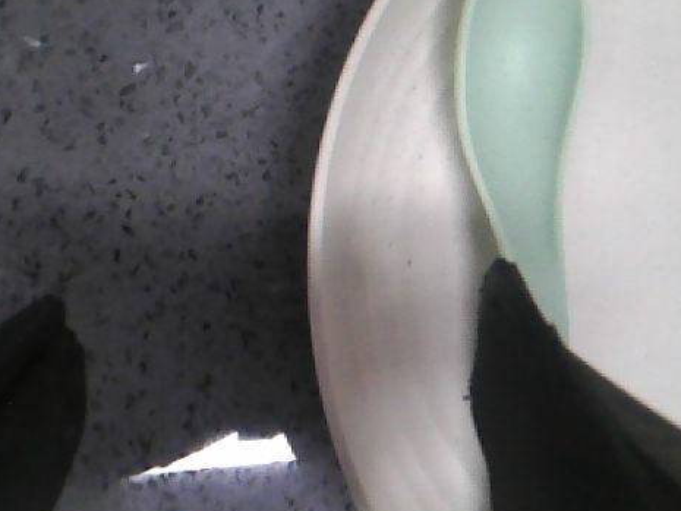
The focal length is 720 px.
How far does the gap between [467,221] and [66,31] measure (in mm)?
113

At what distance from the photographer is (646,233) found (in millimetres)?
212

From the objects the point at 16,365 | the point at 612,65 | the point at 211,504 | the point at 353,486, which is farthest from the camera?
the point at 612,65

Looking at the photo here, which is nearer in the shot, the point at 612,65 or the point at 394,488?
the point at 394,488

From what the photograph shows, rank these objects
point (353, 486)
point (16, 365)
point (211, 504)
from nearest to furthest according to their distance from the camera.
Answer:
point (16, 365) < point (353, 486) < point (211, 504)

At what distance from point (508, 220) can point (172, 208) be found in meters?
0.085

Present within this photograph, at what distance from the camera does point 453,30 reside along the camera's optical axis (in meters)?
0.186

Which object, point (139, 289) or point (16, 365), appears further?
point (139, 289)

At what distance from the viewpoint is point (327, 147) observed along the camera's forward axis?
15.4cm

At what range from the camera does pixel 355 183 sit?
0.550ft

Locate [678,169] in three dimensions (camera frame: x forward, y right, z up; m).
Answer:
(0.215, 0.098, 0.025)

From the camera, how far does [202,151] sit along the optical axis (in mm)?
176

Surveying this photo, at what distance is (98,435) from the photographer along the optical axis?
0.168 m

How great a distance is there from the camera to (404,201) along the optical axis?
187 mm

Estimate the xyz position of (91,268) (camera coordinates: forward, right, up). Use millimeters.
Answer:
(167, -59, -3)

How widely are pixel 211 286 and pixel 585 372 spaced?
104 millimetres

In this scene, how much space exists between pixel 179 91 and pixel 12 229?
5.1cm

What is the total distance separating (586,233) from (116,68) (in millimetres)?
135

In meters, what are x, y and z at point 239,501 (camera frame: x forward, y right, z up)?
(0.178, -0.024, -0.059)

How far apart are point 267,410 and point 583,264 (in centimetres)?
9.6

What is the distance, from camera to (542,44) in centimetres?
18.6

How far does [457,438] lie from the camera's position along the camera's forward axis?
191mm
